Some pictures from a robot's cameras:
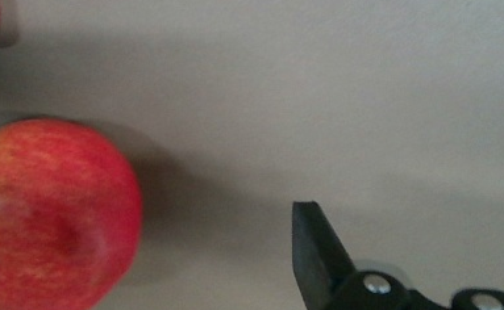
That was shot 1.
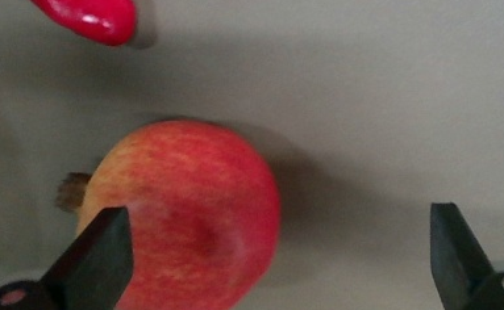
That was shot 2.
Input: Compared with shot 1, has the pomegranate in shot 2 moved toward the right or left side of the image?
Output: Right.
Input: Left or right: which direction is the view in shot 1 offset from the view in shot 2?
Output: Right.
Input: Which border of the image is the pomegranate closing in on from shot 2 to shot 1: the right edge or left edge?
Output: Left edge.
